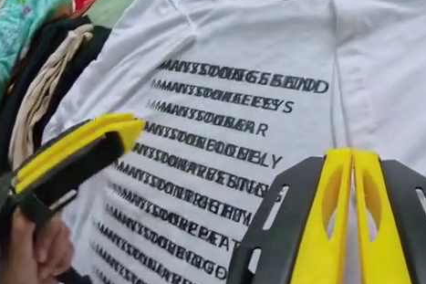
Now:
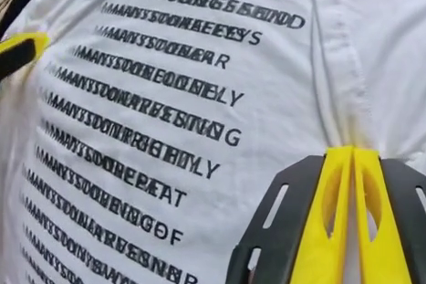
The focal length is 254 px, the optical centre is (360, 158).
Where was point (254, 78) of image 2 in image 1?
[289, 143]
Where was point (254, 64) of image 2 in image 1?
[288, 130]
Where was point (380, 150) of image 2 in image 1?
hidden
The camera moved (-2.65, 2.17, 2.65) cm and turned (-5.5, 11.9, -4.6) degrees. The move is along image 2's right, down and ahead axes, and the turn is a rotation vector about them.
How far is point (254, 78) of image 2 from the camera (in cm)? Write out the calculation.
In image 1: (289, 143)
Lens distortion: too large to triangulate
Depth by eye ≈ 19.2 cm
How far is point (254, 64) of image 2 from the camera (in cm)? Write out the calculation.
In image 1: (288, 130)
Lens distortion: too large to triangulate
Depth by eye ≈ 19.4 cm
